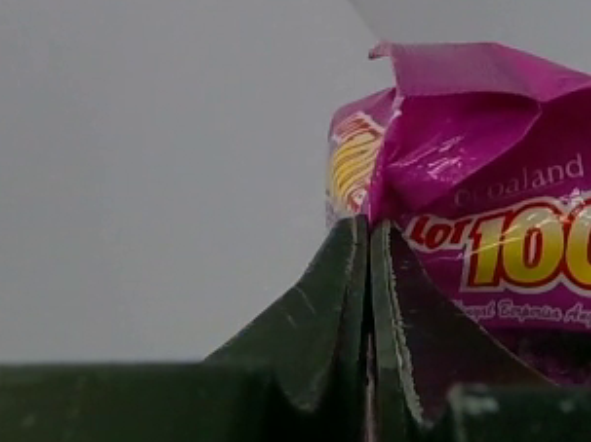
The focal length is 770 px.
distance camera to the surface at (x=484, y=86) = 139 millimeters
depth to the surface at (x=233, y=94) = 558 millimeters
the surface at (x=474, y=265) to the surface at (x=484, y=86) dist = 33 millimeters
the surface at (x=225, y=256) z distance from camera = 571 millimeters
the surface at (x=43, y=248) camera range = 497 millimeters
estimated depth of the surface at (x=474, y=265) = 142 millimeters
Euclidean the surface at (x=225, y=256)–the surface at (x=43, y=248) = 129 millimeters
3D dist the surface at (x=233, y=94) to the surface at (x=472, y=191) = 433 millimeters
